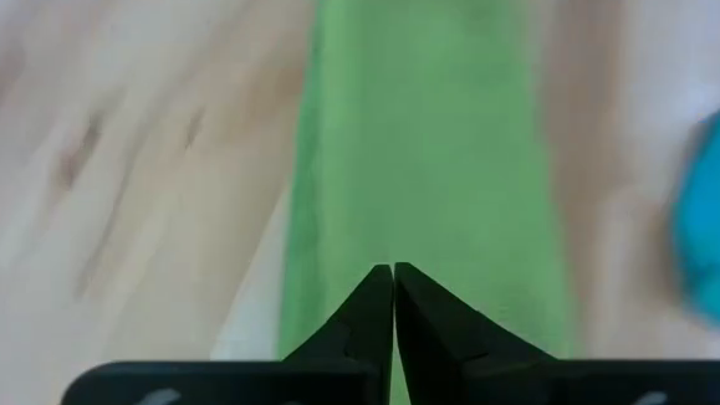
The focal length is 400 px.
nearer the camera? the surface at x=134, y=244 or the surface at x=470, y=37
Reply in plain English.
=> Of the surface at x=134, y=244 and the surface at x=470, y=37, nearest the camera position is the surface at x=134, y=244.
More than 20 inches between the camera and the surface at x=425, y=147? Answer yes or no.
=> no
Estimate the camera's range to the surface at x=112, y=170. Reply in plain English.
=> In camera coordinates, the surface at x=112, y=170 has a depth of 6.3 inches.
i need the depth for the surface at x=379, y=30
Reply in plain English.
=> From where the picture was taken, the surface at x=379, y=30 is about 7.6 inches away.
